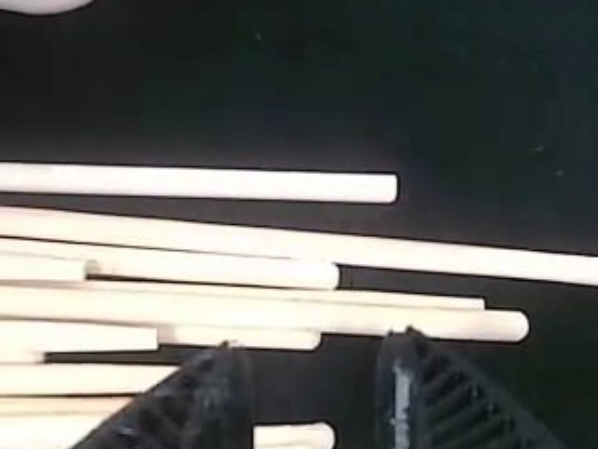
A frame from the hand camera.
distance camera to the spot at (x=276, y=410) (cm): 16
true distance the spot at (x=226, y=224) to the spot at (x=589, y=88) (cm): 8
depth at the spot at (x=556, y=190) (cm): 17
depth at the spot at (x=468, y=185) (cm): 17
